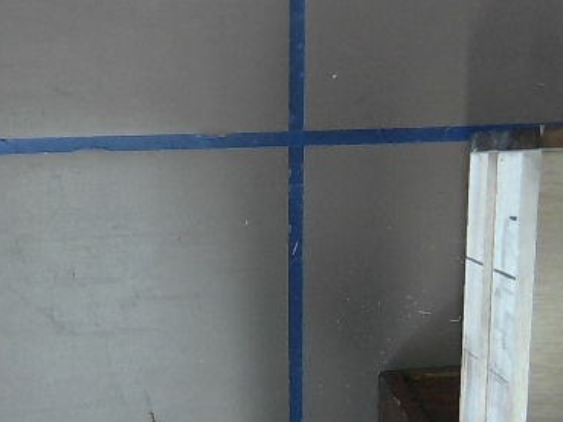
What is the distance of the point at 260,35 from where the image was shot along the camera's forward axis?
459mm

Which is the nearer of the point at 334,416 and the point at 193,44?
the point at 193,44

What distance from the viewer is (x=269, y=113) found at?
1.533ft

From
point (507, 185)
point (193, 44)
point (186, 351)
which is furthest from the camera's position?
point (186, 351)

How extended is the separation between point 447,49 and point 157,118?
19.0 centimetres

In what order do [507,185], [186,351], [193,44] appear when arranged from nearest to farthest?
[507,185] → [193,44] → [186,351]

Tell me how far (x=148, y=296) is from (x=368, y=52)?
21.5cm

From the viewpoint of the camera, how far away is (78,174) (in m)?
0.460

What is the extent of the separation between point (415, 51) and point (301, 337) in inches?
8.02

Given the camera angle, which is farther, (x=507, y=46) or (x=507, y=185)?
(x=507, y=46)

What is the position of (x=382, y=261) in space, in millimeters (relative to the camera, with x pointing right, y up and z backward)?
(68, -35, -491)

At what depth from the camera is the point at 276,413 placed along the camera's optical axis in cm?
50.1

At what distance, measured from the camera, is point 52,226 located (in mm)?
463

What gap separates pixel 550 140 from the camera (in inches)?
11.95

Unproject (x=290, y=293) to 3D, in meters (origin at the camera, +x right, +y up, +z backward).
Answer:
(0.006, -0.057, -0.488)

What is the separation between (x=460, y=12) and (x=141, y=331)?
29.4 cm

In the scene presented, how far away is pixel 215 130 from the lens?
0.465m

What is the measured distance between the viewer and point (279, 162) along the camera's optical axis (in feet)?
1.552

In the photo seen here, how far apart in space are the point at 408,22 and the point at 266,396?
0.879ft

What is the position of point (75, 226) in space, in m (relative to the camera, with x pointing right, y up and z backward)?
(-0.136, -0.010, -0.465)

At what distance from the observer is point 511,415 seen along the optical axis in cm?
33.1

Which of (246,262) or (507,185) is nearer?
(507,185)

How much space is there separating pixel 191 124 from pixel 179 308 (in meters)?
0.125
